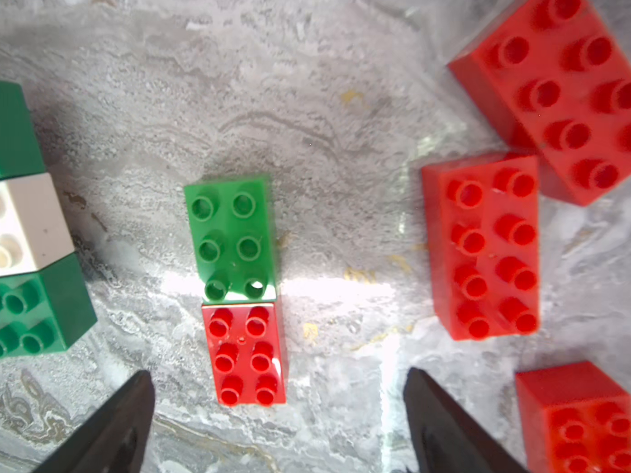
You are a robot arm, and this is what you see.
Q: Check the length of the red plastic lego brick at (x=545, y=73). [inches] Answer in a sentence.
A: Lengthwise, the red plastic lego brick at (x=545, y=73) comes in at around 2.5 inches.
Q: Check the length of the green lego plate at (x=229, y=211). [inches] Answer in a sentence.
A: Lengthwise, the green lego plate at (x=229, y=211) comes in at around 1.8 inches.
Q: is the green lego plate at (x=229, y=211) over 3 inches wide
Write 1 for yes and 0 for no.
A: 0
